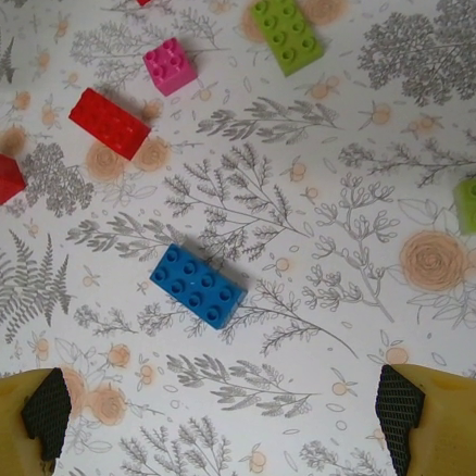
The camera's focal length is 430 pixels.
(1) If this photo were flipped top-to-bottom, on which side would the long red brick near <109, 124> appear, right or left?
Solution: Left
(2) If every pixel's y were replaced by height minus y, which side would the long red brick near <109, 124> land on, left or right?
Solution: Left
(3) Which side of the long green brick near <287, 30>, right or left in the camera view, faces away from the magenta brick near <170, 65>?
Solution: Right
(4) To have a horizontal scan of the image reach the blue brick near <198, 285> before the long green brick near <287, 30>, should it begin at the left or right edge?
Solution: Left
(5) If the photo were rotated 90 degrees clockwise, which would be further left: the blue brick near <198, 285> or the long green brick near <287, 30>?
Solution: The blue brick
